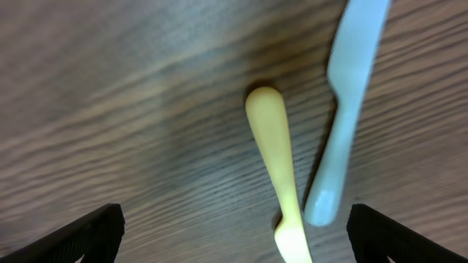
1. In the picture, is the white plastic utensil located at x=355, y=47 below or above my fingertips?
above
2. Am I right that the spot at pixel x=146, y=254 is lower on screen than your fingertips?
yes
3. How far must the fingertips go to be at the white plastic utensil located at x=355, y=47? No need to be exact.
11 cm
